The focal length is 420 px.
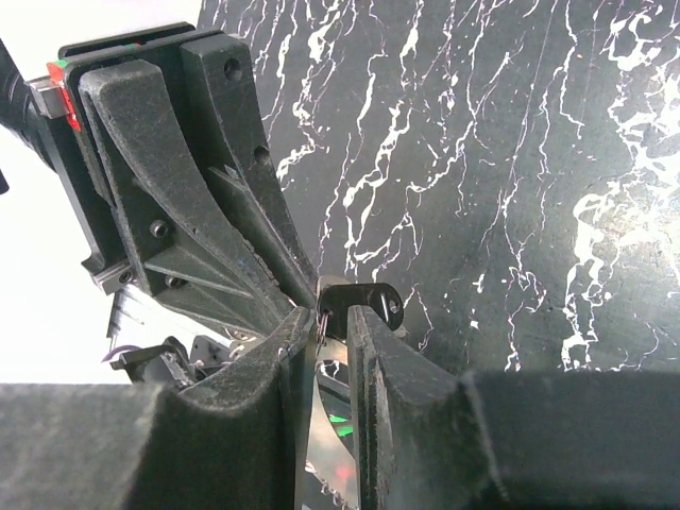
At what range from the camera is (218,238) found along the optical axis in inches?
5.79

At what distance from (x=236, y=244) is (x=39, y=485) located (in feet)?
0.41

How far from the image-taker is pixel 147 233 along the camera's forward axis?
0.16m

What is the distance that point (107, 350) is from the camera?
2.263 ft

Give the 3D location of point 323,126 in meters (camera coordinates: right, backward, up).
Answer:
(-0.019, -0.460, 0.145)

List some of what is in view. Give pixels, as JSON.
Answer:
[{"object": "black key", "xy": [361, 299]}]

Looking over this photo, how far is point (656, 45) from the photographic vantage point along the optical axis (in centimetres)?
29.0

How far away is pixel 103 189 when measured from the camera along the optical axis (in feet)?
0.48

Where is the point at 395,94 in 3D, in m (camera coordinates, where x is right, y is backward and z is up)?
(0.054, -0.411, 0.163)

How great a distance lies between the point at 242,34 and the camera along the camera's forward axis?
0.56 meters

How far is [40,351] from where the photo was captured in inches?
23.95

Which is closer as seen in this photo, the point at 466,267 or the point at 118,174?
the point at 118,174

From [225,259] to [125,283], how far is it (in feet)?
0.20

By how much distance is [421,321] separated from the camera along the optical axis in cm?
37.3

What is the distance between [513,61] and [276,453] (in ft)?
1.22

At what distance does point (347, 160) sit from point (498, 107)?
0.15m

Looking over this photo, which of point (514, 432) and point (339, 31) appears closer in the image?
point (514, 432)

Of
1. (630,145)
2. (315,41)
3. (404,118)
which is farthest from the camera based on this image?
(315,41)
